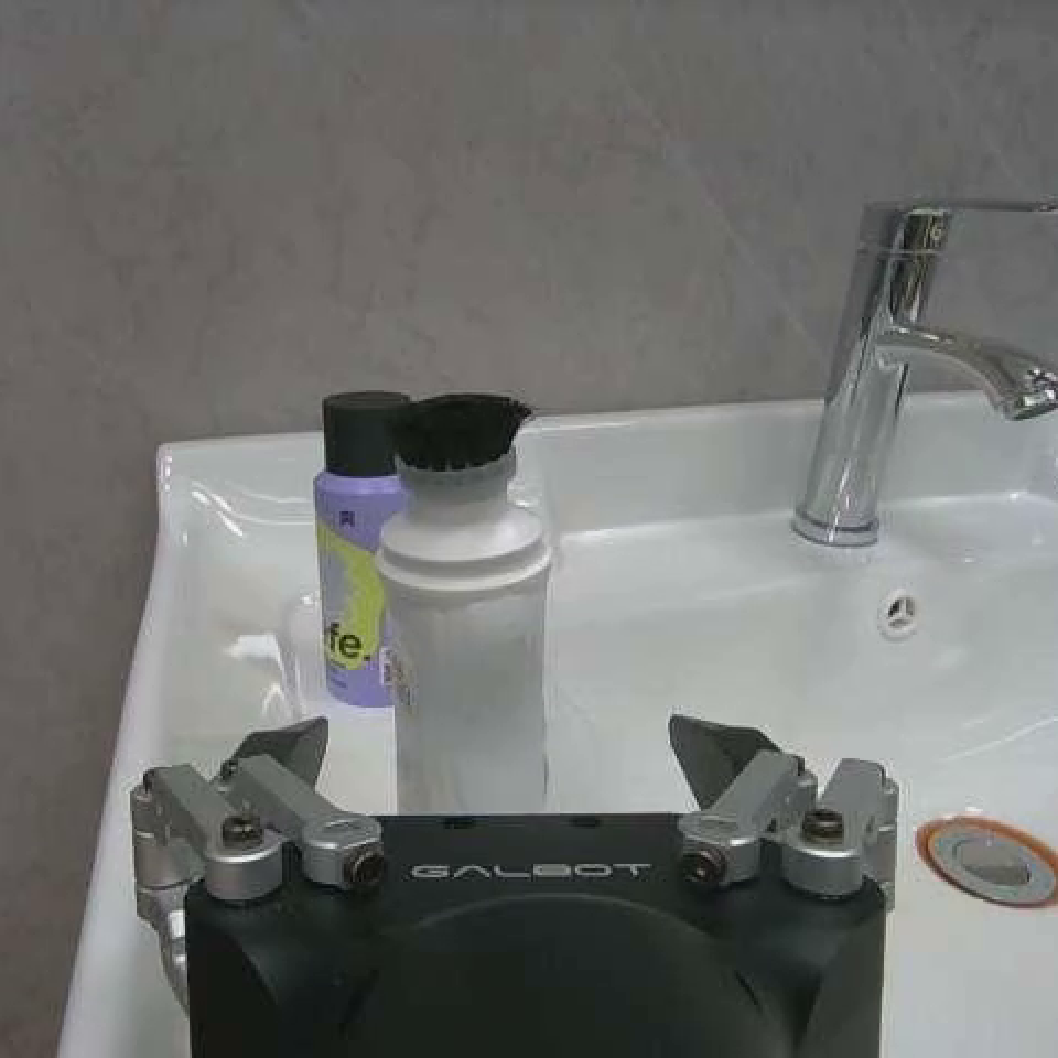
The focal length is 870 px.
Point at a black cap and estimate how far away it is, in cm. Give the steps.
Location: (358, 441)
Edge pixels: (365, 391), (365, 477)
Span in the image = 477 − 391 = 86 px
True span ≈ 3.3 cm
Distance from the camera = focal length × true span / span in the image = 870 × 3.3 / 86 = 33.4 cm
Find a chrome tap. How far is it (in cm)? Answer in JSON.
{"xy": [882, 336], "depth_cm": 46.7}
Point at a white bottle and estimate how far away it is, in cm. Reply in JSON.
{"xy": [466, 556], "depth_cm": 18.8}
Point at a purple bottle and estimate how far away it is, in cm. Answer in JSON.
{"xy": [358, 490], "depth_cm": 31.9}
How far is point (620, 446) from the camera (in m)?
0.520
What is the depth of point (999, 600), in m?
0.504
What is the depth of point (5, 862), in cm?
54.3
